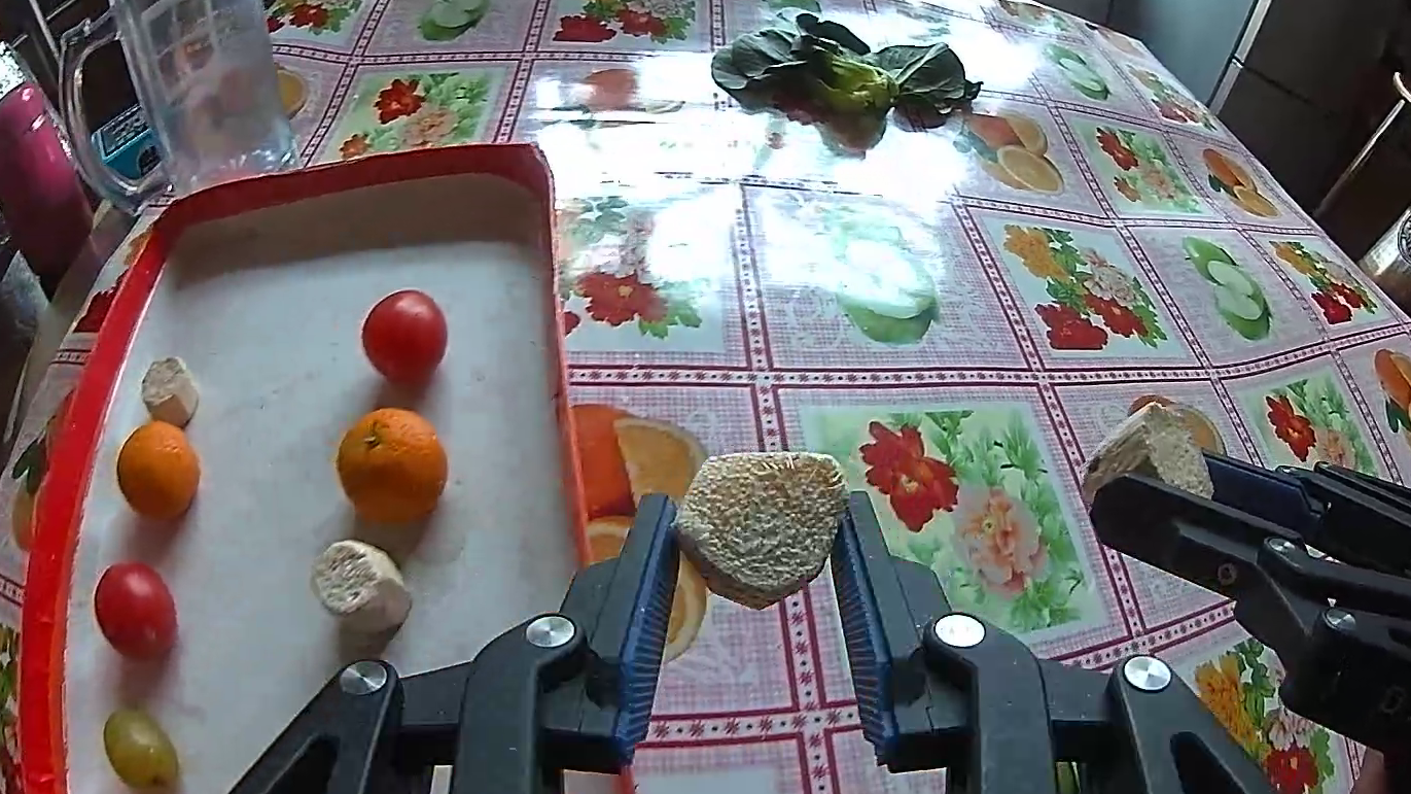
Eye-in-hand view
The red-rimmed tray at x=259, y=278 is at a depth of 22.1 cm.
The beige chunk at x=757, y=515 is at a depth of 10.4 cm.
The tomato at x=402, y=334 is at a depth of 18.8 cm.
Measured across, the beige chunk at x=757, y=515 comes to 2.6 cm.
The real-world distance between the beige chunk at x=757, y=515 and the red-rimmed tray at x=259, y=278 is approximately 25.8 cm.
